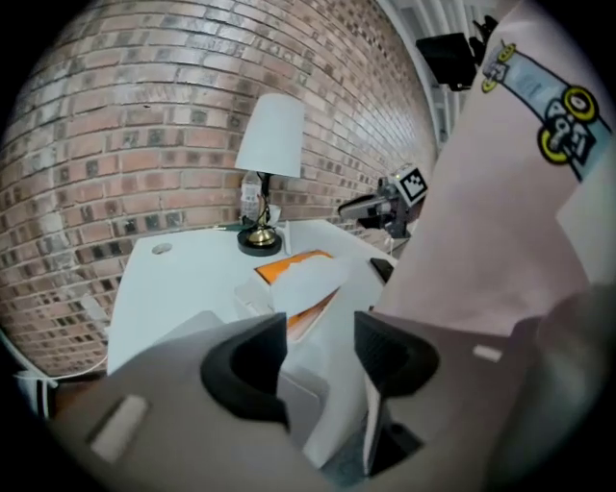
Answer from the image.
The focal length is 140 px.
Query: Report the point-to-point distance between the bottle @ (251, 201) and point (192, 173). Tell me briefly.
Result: approx 198 millimeters
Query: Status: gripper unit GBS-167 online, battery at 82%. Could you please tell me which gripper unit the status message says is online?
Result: The gripper unit that is online is GBS-167.
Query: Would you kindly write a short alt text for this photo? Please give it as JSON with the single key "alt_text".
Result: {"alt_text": "Fisheye view from a gripper with black fingers over a white table holding a lamp, with a brick wall behind and a pink shirt at the right."}
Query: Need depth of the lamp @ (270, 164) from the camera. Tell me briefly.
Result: It's roughly 265 millimeters from the lens.
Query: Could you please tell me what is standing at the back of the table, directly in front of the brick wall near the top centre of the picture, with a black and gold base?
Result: A table lamp with a white shade
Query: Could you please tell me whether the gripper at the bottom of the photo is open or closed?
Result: The gripper is open, with a gap between its two black fingers.
